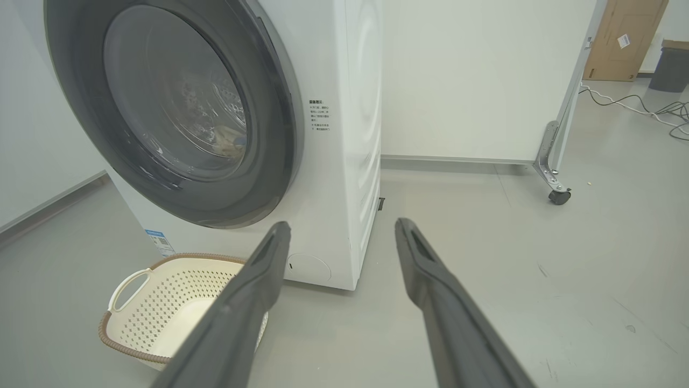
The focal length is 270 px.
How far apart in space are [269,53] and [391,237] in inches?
24.23

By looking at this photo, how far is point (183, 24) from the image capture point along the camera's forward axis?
1.279 ft

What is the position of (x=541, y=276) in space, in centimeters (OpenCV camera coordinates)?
(50.1, 21.3, 66.3)

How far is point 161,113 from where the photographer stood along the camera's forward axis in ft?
1.836

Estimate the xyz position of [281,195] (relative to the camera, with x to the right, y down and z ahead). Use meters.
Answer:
(-0.106, 0.006, 0.458)

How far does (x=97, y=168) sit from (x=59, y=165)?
0.499 ft

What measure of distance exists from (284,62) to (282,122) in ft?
0.266

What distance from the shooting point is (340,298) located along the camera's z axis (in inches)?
25.59

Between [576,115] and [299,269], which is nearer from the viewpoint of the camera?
[299,269]

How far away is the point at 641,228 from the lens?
30.39 inches

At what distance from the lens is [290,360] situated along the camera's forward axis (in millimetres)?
538

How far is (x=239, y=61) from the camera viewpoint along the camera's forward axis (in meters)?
0.369

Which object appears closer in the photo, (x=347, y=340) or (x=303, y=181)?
(x=303, y=181)

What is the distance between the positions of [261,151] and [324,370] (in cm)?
43.5

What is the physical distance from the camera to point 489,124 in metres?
0.969

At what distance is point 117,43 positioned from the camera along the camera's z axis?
1.430 ft

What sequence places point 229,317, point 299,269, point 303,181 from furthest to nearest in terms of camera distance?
point 299,269
point 303,181
point 229,317

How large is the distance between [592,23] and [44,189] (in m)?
2.065

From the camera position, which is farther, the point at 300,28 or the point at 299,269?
the point at 299,269

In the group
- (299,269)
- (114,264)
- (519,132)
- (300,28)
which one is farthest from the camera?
(519,132)

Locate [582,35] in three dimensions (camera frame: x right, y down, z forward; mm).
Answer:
(730, -480, 782)

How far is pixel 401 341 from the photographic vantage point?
55.4 centimetres

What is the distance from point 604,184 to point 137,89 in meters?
1.475
